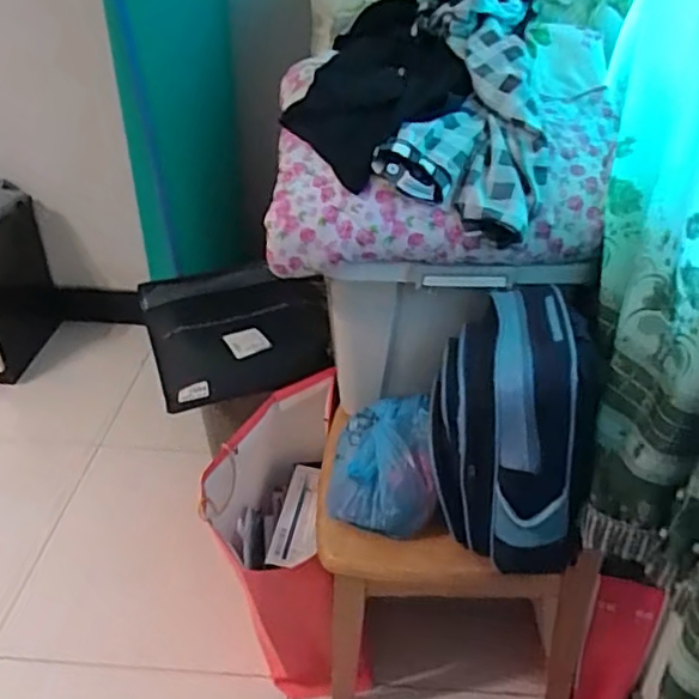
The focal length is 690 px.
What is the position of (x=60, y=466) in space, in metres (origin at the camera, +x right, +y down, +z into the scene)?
(-0.777, 0.314, 1.850)

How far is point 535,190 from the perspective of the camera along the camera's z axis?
2.925ft

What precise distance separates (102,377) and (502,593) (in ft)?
4.468

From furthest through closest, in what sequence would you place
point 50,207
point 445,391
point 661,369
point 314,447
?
point 50,207
point 314,447
point 445,391
point 661,369

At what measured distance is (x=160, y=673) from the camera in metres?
1.295

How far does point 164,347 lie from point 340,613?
67.2cm

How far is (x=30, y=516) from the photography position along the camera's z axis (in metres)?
1.798

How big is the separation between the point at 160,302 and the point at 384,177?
0.911 metres

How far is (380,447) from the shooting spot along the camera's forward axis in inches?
40.58

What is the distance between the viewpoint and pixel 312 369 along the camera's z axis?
4.433 feet

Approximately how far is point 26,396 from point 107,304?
0.366m

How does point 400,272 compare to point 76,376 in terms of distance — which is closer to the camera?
point 400,272

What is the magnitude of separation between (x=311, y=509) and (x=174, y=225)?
0.808 meters

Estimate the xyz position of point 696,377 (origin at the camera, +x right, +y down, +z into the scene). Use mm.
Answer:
(388, 31, 770)

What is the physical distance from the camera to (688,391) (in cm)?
77.9

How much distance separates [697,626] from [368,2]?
1.105 metres

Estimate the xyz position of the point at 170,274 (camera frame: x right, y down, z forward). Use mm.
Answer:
(-453, -189, 1743)

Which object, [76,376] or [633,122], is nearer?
[633,122]

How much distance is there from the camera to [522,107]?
929 mm

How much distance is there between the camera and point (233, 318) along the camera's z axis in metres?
1.502

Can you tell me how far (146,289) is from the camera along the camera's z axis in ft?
5.417

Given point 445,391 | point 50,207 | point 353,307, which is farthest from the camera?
point 50,207

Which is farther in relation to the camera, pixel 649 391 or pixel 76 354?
pixel 76 354
